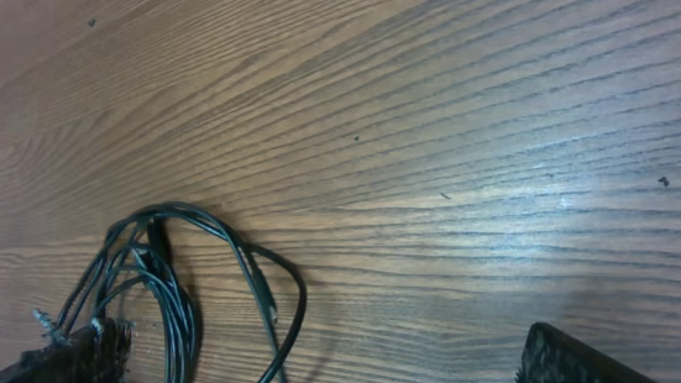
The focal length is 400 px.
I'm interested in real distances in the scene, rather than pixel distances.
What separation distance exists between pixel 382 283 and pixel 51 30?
0.483 meters

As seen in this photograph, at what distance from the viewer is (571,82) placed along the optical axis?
195 mm

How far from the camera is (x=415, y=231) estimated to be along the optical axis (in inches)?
8.76

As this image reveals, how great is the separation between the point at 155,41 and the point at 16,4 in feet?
1.020

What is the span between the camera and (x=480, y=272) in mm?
204

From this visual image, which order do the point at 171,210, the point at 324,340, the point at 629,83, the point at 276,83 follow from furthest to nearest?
the point at 171,210 → the point at 276,83 → the point at 324,340 → the point at 629,83

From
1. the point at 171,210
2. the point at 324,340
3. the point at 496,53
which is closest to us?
the point at 496,53

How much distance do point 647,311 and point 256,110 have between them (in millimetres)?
248

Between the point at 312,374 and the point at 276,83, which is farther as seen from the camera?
the point at 276,83

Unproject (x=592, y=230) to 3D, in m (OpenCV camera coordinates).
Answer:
(0.115, 0.018, 0.184)

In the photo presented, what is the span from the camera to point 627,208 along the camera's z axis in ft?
0.585

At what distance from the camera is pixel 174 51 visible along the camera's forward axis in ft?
1.111

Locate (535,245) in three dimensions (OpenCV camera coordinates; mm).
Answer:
(94, 26, 194)

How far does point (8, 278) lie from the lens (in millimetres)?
437

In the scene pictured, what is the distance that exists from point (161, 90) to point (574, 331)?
341 mm

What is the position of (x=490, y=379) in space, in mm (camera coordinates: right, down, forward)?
(73, 92, 196)

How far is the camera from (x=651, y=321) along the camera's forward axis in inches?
6.70

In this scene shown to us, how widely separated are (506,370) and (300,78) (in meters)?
0.210

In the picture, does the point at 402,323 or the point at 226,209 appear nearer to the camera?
the point at 402,323

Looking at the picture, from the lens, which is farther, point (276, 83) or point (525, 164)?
point (276, 83)

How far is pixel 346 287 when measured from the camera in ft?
0.782

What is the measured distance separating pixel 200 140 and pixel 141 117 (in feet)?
0.270

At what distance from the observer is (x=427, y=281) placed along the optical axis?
0.710ft
